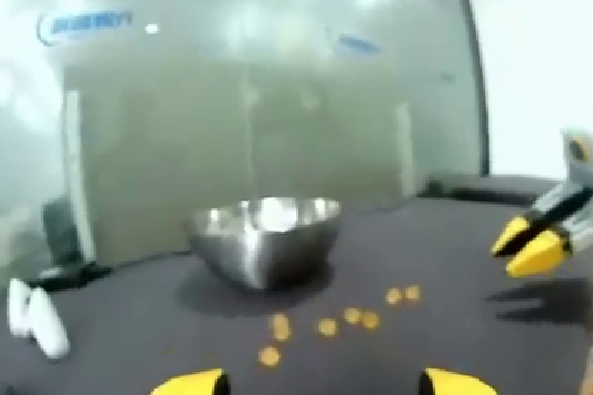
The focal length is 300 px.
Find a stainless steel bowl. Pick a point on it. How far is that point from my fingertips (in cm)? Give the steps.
Where the fingertips would meet: at (319, 346), depth ≈ 12.4 cm
Stainless steel bowl: at (270, 243), depth ≈ 28.6 cm
Ahead = object depth − fingertip depth = 28.6 − 12.4 = 16.2 cm
Right of the fingertips ≈ -5.0 cm
Down from the fingertips ≈ -3.8 cm
Distance = √(ahead² + right² + down²) = √(16.2² + (-5.0)² + (-3.8)²) = 17.4 cm
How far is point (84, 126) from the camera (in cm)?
45.4
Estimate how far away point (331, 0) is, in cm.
73.9
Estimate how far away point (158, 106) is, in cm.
55.1
